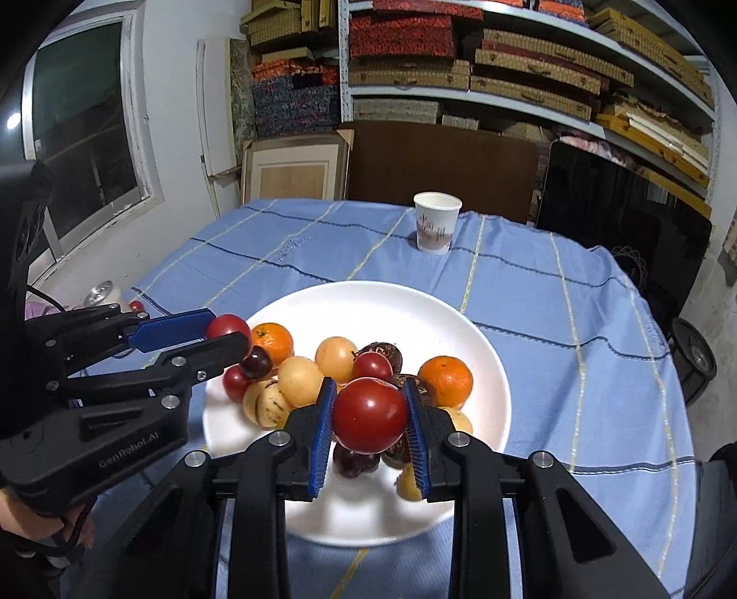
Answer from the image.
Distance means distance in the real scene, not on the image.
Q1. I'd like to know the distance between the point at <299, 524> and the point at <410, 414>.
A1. 4.7 inches

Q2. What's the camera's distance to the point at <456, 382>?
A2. 8.2 inches

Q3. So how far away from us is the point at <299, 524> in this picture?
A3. 5.5 inches

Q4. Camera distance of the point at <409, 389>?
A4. 4.4 inches

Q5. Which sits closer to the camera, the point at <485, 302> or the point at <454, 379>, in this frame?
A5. the point at <454, 379>

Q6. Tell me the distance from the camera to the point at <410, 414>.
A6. 4.0 inches

